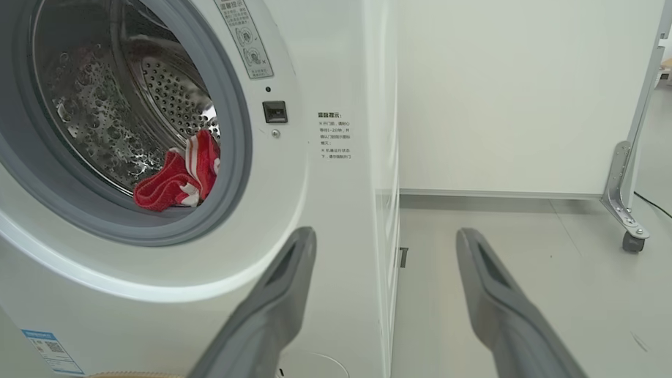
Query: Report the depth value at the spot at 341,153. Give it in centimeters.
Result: Approx. 34.4 cm
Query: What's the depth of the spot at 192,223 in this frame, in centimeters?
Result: Approx. 42.6 cm
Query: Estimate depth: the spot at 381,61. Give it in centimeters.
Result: Approx. 37.1 cm
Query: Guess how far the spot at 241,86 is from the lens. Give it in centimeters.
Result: Approx. 35.2 cm
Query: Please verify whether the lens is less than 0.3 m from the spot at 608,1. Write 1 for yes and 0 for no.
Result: 0
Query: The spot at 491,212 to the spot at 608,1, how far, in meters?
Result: Approx. 0.548 m
